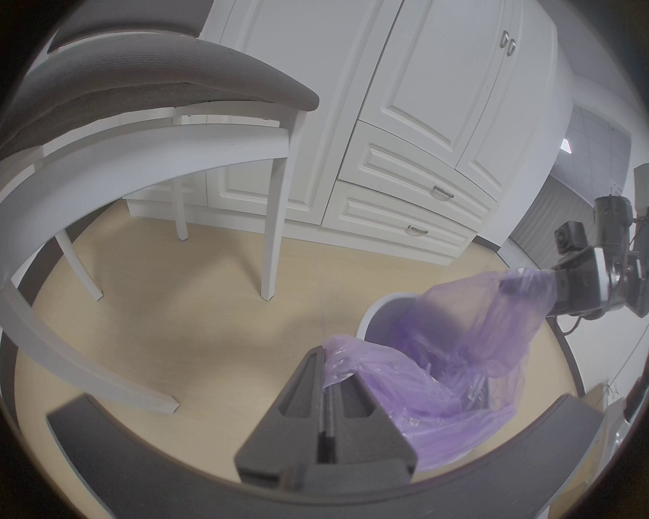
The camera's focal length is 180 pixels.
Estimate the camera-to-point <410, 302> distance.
0.254 m.

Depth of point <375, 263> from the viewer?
0.703 m.

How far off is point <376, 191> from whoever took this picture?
0.547 m.

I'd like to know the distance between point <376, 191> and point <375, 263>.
0.293 m.

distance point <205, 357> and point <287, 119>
0.445 m.

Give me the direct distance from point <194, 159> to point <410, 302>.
0.315 m.

